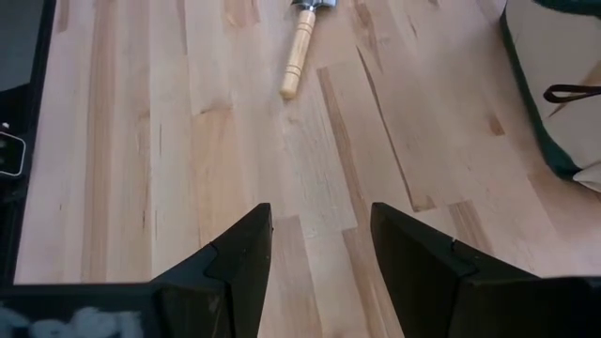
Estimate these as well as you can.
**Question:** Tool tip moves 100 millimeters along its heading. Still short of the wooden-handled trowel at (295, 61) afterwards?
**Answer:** Yes

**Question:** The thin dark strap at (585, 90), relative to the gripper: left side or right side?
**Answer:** I'd say right.

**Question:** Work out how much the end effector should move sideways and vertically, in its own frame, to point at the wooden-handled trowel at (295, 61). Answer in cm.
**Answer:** You'd move 1.4 centimeters left and 4.7 centimeters up.

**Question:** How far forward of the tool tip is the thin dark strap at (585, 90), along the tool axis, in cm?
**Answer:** Roughly 9.0 centimeters.

